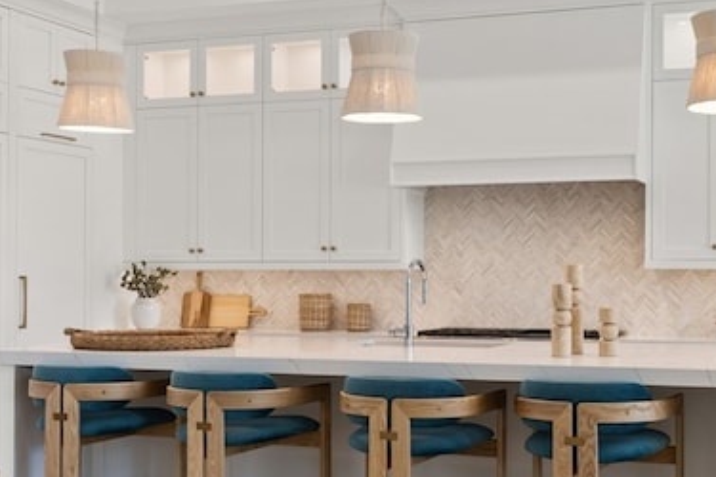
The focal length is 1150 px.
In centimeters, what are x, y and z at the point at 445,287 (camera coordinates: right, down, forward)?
(54, 30, 696)

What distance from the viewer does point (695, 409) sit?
4011mm

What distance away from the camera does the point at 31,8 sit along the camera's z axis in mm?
6625

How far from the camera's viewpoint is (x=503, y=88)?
6326 millimetres

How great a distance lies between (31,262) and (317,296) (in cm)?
169

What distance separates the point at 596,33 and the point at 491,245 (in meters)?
1.42

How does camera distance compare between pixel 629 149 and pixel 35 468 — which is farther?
pixel 629 149

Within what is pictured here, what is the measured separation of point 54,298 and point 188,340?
2453 mm

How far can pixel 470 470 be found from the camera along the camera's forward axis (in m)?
4.34

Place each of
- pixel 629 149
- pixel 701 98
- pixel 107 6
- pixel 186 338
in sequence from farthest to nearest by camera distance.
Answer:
pixel 107 6, pixel 629 149, pixel 186 338, pixel 701 98

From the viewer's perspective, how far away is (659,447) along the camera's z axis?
3.68 metres

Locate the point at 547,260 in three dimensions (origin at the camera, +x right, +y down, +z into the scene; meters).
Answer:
(1.12, 0.13, 6.71)

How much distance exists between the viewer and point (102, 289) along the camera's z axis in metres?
7.20

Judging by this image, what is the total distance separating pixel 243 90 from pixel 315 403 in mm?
2988

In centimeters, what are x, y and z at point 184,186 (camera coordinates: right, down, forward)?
(-108, -32, 728)

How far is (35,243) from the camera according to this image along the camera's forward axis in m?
6.63

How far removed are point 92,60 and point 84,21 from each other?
8.46 ft

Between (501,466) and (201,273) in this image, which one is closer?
(501,466)

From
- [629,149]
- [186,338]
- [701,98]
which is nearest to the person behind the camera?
[701,98]

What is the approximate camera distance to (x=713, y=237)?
600cm

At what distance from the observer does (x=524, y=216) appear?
6770 mm

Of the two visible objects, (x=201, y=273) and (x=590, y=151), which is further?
(x=201, y=273)

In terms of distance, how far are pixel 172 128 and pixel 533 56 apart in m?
2.37
